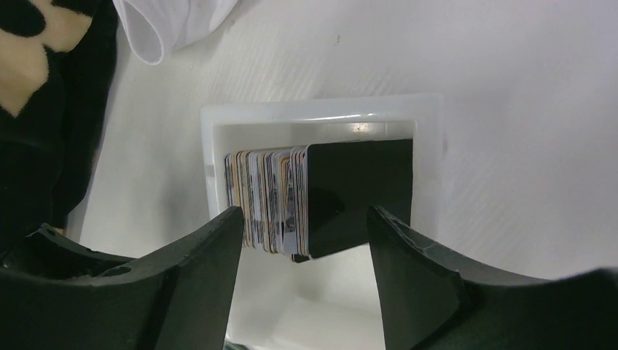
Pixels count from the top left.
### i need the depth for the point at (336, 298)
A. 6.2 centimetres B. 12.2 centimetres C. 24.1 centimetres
C

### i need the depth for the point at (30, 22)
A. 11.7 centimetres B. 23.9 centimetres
B

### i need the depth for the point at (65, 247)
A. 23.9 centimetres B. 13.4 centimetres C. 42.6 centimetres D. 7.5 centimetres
A

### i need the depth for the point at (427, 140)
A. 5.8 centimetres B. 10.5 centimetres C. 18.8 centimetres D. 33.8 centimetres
C

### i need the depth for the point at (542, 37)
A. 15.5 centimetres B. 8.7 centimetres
A

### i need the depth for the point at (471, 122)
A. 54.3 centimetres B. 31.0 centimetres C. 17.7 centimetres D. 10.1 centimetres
C

